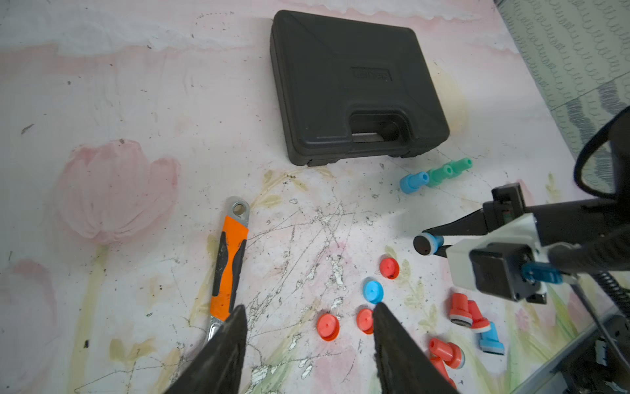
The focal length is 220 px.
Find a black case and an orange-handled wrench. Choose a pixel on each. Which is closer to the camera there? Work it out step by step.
Black case: at (357, 96), depth ≈ 28.0 cm
Orange-handled wrench: at (233, 241), depth ≈ 24.2 cm
Comparison: 24.2 < 28.0
Closer to the camera: orange-handled wrench
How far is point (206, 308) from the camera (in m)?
0.23
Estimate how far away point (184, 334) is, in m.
0.22
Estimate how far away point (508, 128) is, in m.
0.47
